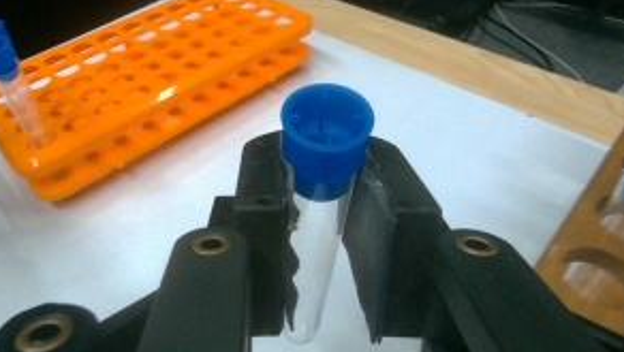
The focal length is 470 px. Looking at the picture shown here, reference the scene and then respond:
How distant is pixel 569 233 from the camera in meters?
0.17

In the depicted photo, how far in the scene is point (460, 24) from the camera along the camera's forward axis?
1.60m

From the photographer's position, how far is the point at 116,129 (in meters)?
0.28

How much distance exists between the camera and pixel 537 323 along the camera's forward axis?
0.06 metres

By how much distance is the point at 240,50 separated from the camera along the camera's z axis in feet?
1.10

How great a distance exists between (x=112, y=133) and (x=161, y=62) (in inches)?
2.81

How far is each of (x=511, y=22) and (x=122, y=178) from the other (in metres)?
1.72

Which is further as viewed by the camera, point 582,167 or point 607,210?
point 582,167

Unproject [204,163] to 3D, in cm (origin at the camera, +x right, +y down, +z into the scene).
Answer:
(-7.6, -0.9, 32.1)

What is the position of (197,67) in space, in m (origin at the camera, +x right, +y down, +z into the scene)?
(-0.084, -0.079, 0.328)

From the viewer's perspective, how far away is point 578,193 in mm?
295

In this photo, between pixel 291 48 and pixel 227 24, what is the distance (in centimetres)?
5.6

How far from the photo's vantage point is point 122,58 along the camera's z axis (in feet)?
1.08

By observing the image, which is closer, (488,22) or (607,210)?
(607,210)

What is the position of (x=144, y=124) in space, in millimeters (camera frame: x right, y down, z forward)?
(-118, -36, 317)

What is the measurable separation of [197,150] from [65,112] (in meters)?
0.09

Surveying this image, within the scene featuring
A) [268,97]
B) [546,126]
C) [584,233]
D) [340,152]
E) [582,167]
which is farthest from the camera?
[268,97]

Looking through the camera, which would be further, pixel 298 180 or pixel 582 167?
pixel 582 167

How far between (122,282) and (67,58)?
0.19 metres

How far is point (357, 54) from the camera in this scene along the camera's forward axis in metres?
0.41

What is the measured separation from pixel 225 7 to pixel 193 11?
0.03 m

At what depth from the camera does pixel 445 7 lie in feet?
4.91

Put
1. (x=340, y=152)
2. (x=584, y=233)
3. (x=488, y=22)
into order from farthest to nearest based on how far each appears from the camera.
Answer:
(x=488, y=22)
(x=584, y=233)
(x=340, y=152)
